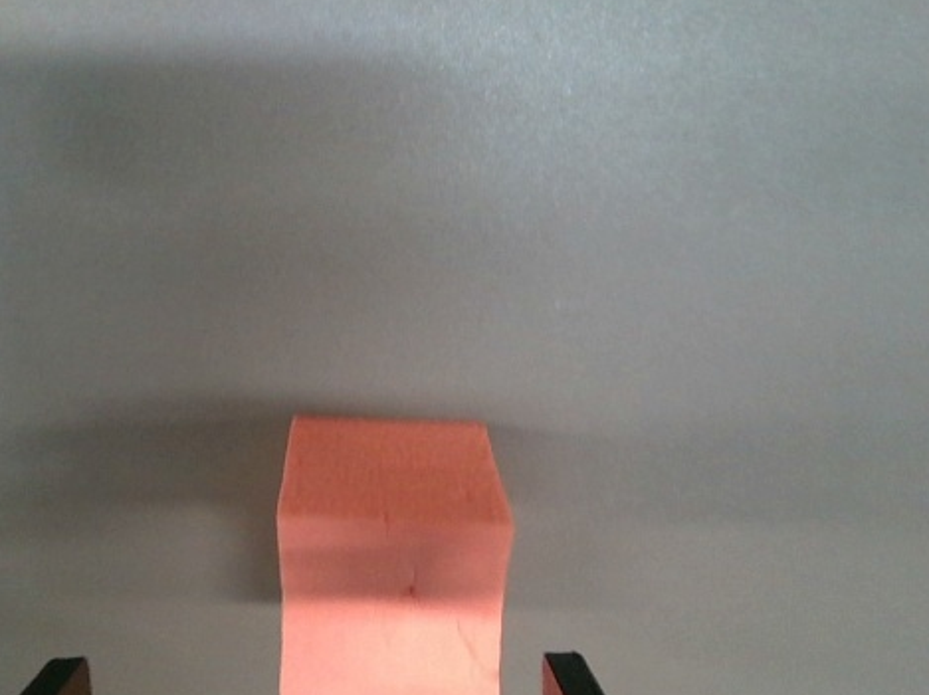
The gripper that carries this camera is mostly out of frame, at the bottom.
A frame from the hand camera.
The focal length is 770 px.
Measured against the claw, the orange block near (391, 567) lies right.
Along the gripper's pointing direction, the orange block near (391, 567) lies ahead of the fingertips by 2.8 cm.
